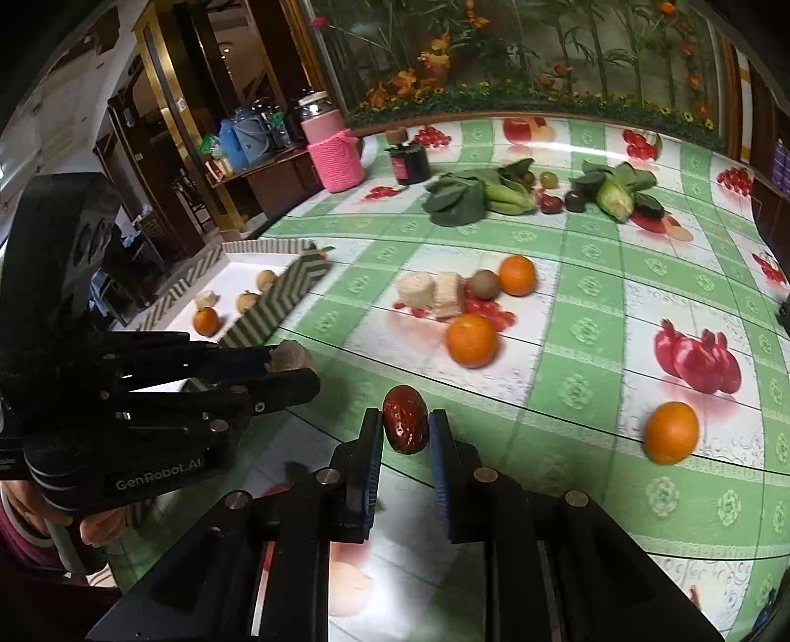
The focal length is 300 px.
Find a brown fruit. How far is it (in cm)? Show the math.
Location: (404, 413)
Edges: (403, 385), (406, 454)
Apparent size = sqrt((406 - 403)^2 + (454 - 385)^2) = 69 px
Real size ≈ 2.9 cm
Distance = focal length * real size / apparent size = 300 * 2.9 / 69 = 12.6 cm
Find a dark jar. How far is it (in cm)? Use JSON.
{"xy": [407, 157], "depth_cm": 38.5}
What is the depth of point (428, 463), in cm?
15.1
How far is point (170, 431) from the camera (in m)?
0.073
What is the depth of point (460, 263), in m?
0.255
